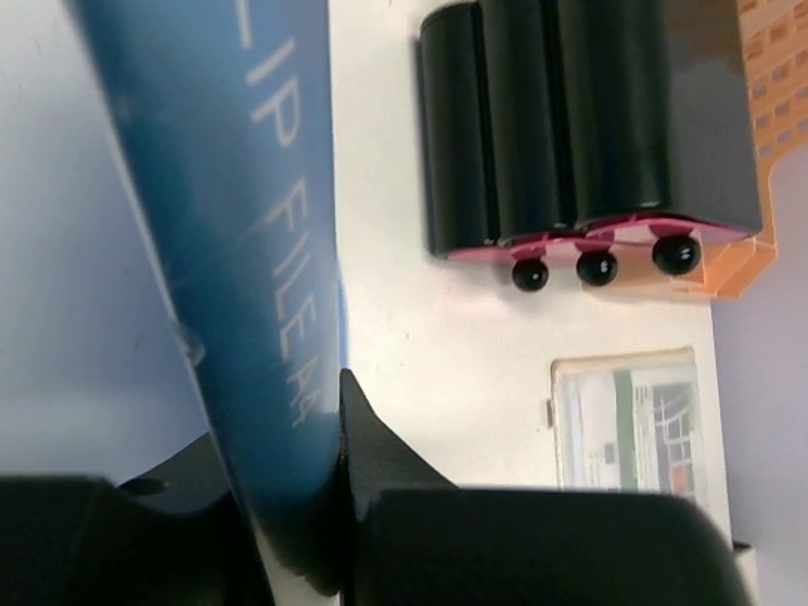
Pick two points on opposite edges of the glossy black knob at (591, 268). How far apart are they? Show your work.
Physical size ≈ 2.9 cm
Endpoints: (576, 268), (616, 268)
Apparent size = 616 − 576 = 40 px
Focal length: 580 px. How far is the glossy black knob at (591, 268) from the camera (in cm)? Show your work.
Distance = focal length × physical size / apparent size = 580 × 2.9 / 40 = 42.0 cm
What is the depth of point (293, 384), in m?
0.07
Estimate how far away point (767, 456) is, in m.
0.79
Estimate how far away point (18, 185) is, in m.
0.29
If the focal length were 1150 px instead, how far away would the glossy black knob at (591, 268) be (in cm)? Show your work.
Distance = focal length × physical size / apparent size = 1150 × 2.9 / 40 = 83.4 cm
